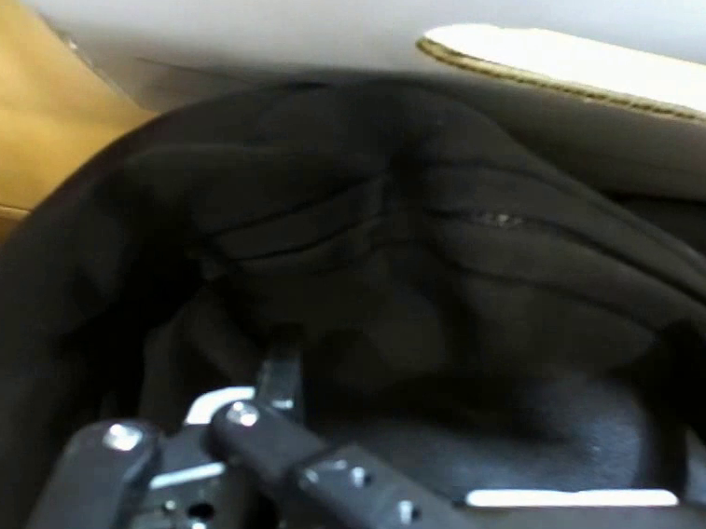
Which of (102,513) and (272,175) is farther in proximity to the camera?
(272,175)

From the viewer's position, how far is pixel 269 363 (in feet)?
0.44

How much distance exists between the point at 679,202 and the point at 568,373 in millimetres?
167

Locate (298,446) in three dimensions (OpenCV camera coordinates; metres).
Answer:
(-0.008, 0.028, 0.103)

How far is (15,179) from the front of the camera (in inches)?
15.56

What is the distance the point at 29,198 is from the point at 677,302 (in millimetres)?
354

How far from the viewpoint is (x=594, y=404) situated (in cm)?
15.8

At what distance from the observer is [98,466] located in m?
0.10

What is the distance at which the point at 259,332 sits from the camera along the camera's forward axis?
191 mm

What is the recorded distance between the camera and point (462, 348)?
0.548 ft

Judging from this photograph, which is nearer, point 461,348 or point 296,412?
point 296,412

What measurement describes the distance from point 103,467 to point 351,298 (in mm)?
89

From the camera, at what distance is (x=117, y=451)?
0.10 m

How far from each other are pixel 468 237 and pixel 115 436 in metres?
0.10

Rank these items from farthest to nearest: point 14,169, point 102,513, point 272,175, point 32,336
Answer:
point 14,169 → point 32,336 → point 272,175 → point 102,513

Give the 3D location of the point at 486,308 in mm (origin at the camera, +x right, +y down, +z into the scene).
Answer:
(32, 11, 166)

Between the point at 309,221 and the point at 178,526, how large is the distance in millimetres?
90

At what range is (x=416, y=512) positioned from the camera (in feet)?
0.27

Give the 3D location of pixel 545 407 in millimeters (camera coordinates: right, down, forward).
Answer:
(45, 34, 160)

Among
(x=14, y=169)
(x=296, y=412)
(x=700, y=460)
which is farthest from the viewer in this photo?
(x=14, y=169)

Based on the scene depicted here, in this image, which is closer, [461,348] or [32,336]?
[461,348]

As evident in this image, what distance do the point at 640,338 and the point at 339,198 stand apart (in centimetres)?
8.2

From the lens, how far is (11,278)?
0.725ft
